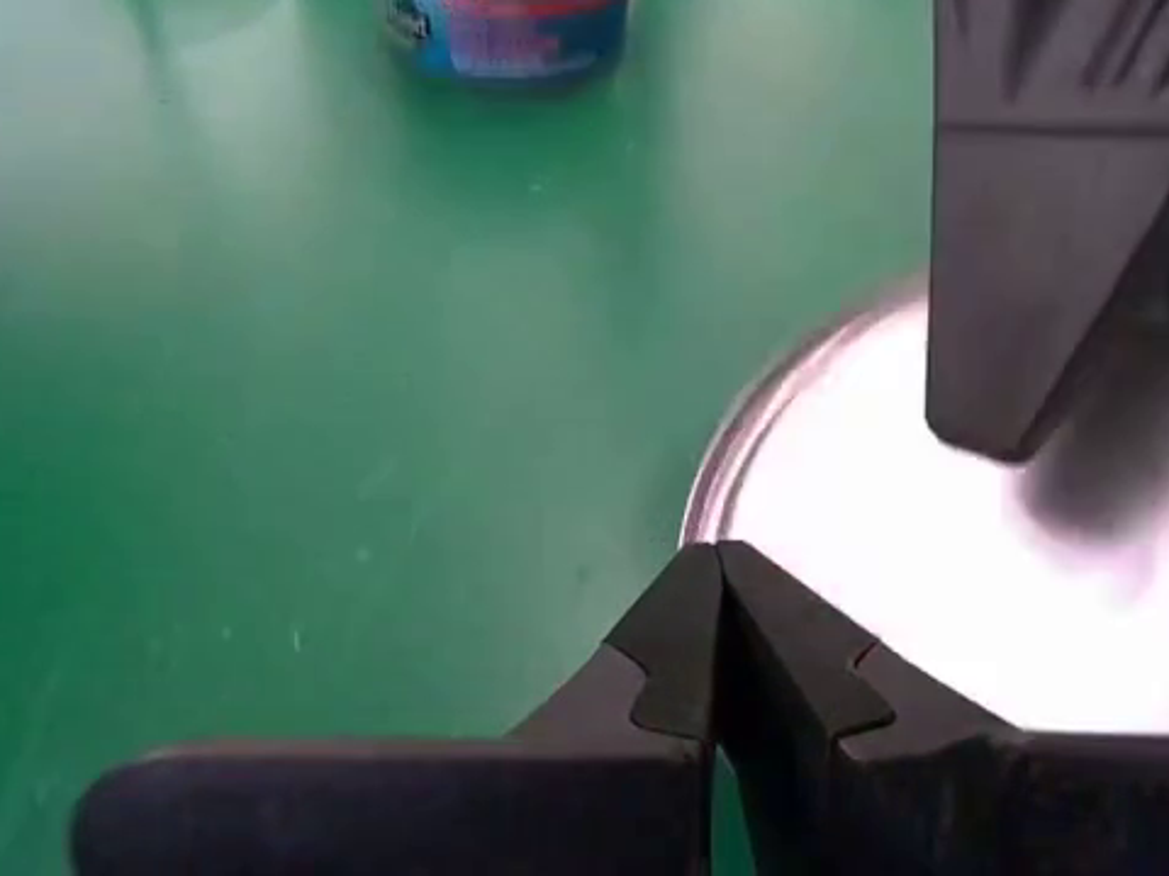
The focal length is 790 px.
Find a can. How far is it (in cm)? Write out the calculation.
Pixel: (480, 40)
Opposite edges: (393, 42), (622, 42)
Size in the image = 622 − 393 = 229 px
Physical size ≈ 6.2 cm
Depth = focal length × physical size / size in the image = 790 × 6.2 / 229 = 21.4 cm
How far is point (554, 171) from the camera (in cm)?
18.6
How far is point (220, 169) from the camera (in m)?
0.178
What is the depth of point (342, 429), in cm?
14.0
